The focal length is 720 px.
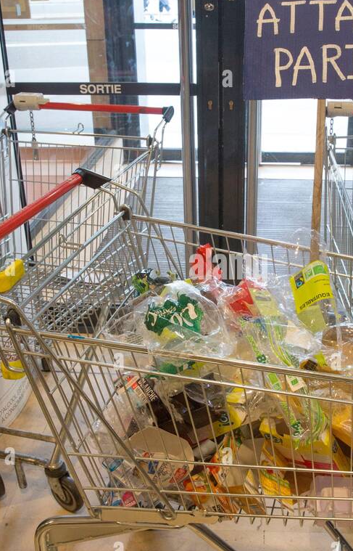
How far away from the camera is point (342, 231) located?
3.06 metres

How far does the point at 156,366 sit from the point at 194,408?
157 millimetres

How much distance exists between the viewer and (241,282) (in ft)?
6.96

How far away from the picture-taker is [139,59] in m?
3.59

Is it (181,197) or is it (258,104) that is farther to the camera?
(181,197)

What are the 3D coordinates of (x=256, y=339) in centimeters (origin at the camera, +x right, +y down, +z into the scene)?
(21, 17, 186)

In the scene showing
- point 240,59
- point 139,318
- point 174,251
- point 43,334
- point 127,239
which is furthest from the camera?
point 174,251

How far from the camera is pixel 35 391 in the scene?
167 centimetres

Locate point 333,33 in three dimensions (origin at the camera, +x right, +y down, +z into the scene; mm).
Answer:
(435, -665, 1993)

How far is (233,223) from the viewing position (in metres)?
3.66

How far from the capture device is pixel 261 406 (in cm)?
177

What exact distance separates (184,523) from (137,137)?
65.5 inches

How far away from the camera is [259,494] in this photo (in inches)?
64.7

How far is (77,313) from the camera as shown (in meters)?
2.28

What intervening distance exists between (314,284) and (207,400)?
0.47 meters

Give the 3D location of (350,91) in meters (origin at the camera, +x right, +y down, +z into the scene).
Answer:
(0.49, -0.52, 2.03)

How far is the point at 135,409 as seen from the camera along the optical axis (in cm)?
175

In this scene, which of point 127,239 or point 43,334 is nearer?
point 43,334

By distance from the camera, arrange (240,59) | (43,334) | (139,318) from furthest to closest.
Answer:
(240,59) > (139,318) > (43,334)

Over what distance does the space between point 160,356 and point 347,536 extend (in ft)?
4.45

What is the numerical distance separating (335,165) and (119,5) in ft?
4.43

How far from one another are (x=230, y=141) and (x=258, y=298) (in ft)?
5.19

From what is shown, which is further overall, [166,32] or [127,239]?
[166,32]
